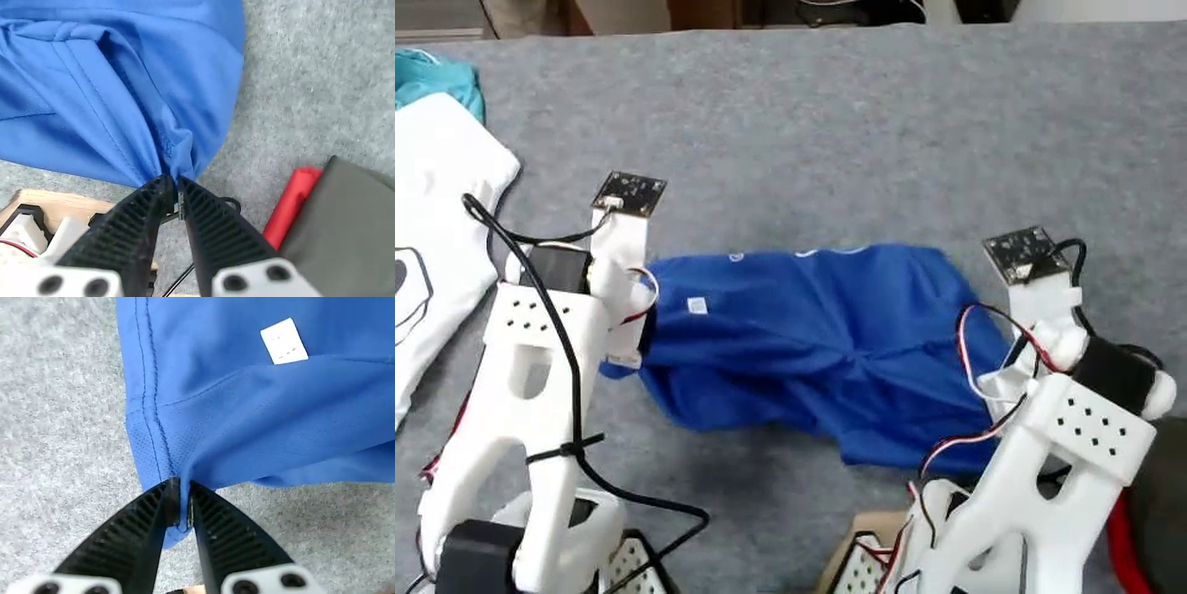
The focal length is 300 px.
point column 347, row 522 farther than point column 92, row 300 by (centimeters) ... 4.8
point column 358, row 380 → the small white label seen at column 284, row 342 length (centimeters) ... 4.2
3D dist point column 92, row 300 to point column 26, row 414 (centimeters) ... 8.2
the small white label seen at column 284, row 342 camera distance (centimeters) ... 15.9
